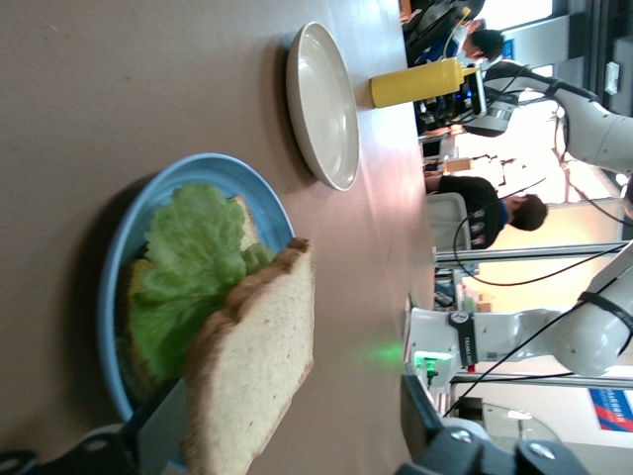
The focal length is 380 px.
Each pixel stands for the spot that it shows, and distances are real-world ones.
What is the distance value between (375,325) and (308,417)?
30.4 cm

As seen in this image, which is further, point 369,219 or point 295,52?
point 369,219

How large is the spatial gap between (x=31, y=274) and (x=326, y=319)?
0.35 m

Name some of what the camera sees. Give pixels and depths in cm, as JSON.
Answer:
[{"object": "top slice", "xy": [253, 381], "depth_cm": 22.0}, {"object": "lettuce", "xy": [192, 267], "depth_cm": 22.5}]

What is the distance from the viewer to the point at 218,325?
206 mm

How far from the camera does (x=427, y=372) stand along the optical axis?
0.91 m

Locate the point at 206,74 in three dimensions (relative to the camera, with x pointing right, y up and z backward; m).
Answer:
(-0.089, 0.131, -0.298)

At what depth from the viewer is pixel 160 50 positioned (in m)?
0.26

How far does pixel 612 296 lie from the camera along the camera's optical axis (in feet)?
2.49

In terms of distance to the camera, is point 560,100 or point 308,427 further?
point 560,100

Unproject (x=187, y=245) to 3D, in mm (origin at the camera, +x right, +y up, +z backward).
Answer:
(-77, -2, -224)

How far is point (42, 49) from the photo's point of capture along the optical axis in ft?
0.60

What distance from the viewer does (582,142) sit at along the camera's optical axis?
2.714ft

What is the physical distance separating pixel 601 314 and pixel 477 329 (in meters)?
0.24

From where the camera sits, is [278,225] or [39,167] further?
[278,225]

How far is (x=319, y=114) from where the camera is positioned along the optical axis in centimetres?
50.8

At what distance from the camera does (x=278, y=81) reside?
1.352 ft

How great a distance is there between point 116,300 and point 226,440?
91 mm
